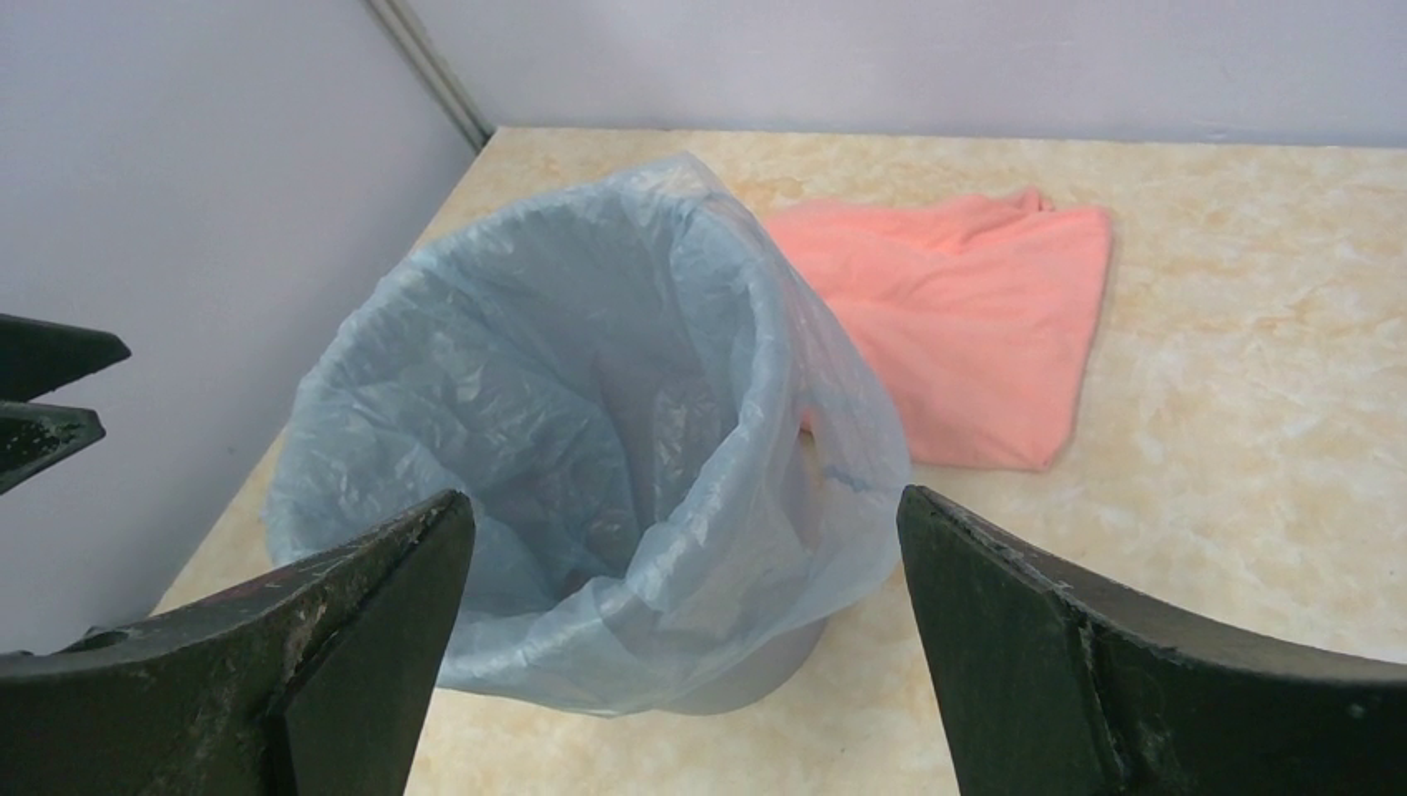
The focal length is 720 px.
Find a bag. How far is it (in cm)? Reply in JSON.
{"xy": [616, 417], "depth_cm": 48.3}
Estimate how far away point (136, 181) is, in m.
0.68
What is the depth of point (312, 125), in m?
0.81
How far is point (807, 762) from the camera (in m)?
0.45
